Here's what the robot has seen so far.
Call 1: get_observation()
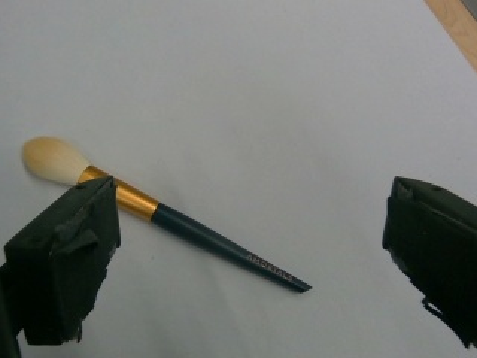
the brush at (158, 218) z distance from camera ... 18.2 centimetres
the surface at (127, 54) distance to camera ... 22.6 centimetres
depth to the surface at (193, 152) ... 21.4 centimetres
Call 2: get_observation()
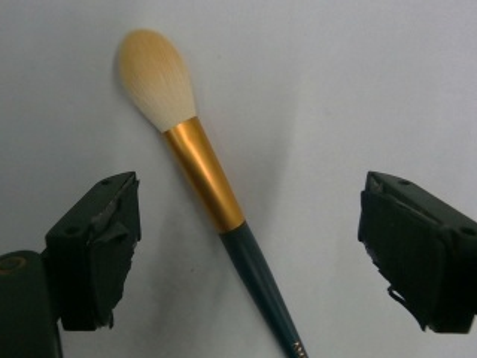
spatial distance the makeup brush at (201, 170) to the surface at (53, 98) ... 6.2 centimetres
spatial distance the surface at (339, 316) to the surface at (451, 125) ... 10.9 centimetres
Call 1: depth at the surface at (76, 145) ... 19.3 centimetres
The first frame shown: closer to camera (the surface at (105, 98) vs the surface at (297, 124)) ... the surface at (105, 98)
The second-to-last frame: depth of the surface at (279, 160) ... 23.1 centimetres
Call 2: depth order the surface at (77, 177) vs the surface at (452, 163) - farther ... the surface at (452, 163)
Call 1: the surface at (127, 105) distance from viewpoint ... 21.2 centimetres
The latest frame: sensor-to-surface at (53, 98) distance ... 11.6 centimetres
